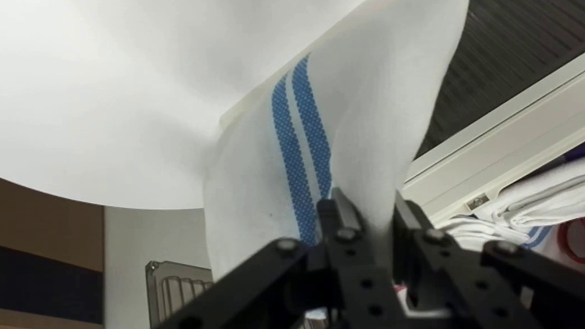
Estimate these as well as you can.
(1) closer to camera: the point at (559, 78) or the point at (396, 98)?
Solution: The point at (396, 98)
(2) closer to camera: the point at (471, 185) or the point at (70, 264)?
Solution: The point at (471, 185)
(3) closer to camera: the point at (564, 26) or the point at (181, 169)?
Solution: The point at (564, 26)
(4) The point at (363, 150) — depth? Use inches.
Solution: 5.9 inches
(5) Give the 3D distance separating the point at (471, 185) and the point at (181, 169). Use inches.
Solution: 19.0 inches
